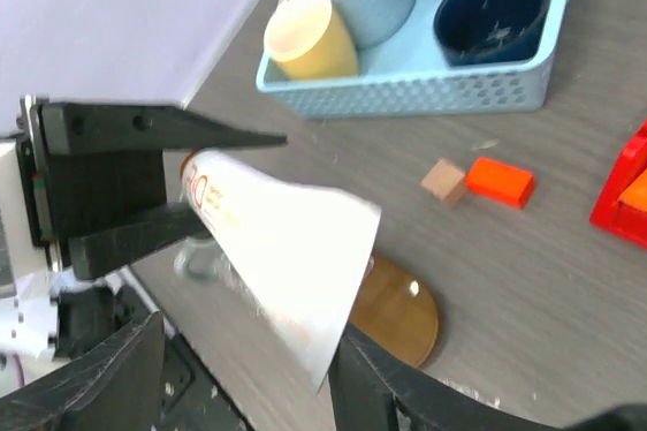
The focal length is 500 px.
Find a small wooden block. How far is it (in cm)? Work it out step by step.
Pixel: (443, 181)
Endpoints: (431, 169), (464, 195)
Apparent size = √((464 − 431)² + (195 − 169)²) = 42 px
Physical size ≈ 3.9 cm
Distance = focal length × physical size / apparent size = 500 × 3.9 / 42 = 46.4 cm
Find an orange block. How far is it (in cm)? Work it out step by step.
Pixel: (501, 181)
Endpoints: (470, 171), (530, 192)
Apparent size = √((530 − 470)² + (192 − 171)²) = 64 px
Physical size ≈ 5.4 cm
Distance = focal length × physical size / apparent size = 500 × 5.4 / 64 = 42.2 cm
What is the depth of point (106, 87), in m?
0.76
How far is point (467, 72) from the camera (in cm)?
41.7
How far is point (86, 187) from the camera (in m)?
0.23
